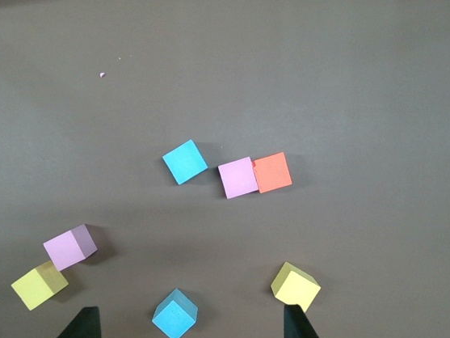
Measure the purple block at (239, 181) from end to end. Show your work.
Physical span ≈ 6.2 cm
Opposite edges: (233, 161), (243, 194)
Apparent span = √((243 - 233)² + (194 - 161)²) = 34 px
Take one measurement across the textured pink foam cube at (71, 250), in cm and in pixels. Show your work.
Physical span ≈ 5.8 cm
Opposite edges: (64, 233), (77, 262)
Apparent span = √((77 - 64)² + (262 - 233)²) = 32 px
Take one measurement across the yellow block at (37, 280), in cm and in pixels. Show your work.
Physical span ≈ 6.2 cm
Opposite edges: (30, 270), (49, 298)
Apparent span = √((49 - 30)² + (298 - 270)²) = 34 px
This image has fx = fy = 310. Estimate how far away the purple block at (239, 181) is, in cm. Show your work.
Distance = focal length × physical span / apparent span = 310 × 6.2 / 34 = 56.5 cm
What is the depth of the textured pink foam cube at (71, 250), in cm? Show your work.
Distance = focal length × physical span / apparent span = 310 × 5.8 / 32 = 56.2 cm
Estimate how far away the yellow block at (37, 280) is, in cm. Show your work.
Distance = focal length × physical span / apparent span = 310 × 6.2 / 34 = 56.5 cm
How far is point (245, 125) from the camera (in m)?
0.609
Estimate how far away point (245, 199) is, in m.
0.621
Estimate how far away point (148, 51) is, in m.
0.602
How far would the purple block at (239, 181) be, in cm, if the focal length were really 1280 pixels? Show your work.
Distance = focal length × physical span / apparent span = 1280 × 6.2 / 34 = 233.4 cm
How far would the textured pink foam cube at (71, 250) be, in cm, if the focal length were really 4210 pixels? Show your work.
Distance = focal length × physical span / apparent span = 4210 × 5.8 / 32 = 763.1 cm
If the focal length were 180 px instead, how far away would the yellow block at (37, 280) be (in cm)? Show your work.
Distance = focal length × physical span / apparent span = 180 × 6.2 / 34 = 32.8 cm
